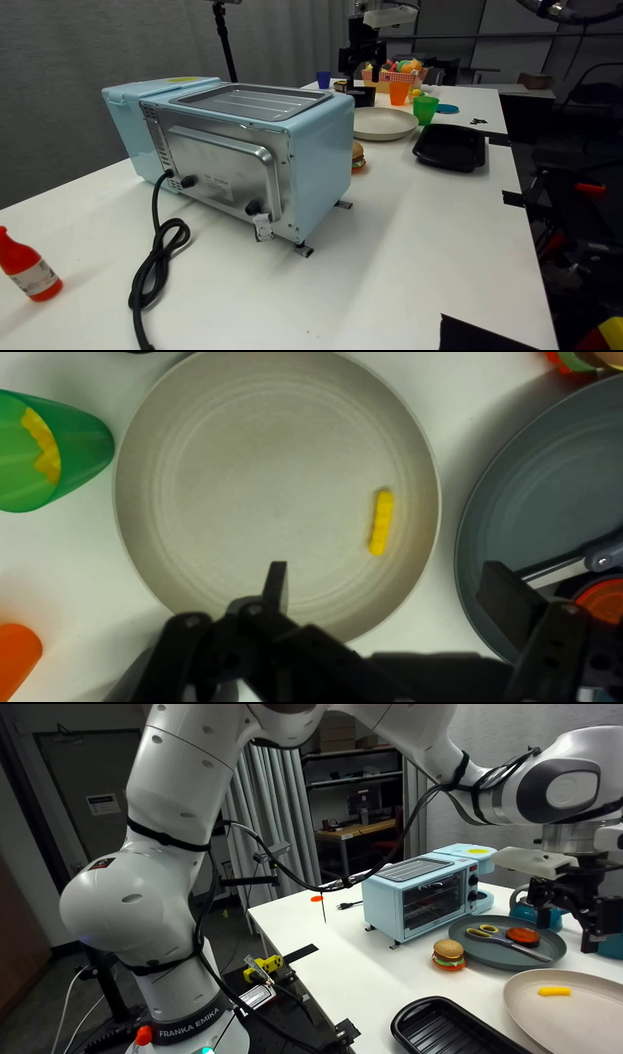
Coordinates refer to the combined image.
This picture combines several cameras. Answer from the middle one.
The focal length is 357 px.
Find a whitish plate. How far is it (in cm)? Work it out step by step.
Location: (272, 463)
Opposite edges: (118, 459), (439, 514)
Size in the image = √((439 − 118)² + (514 − 459)²) = 326 px
Actual size ≈ 25.1 cm
Depth = focal length × actual size ÷ size in the image = 357 × 25.1 ÷ 326 = 27.5 cm
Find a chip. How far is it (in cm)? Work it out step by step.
Location: (382, 522)
Opposite edges: (375, 555), (387, 490)
Size in the image = √((387 − 375)² + (555 − 490)²) = 66 px
Actual size ≈ 5.3 cm
Depth = focal length × actual size ÷ size in the image = 357 × 5.3 ÷ 66 = 28.7 cm
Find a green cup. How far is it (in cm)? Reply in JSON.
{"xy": [85, 450], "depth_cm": 25.8}
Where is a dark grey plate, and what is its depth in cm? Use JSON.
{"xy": [545, 474], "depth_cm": 27.6}
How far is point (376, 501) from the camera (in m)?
0.29
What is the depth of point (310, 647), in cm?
9.1
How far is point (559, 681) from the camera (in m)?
0.08
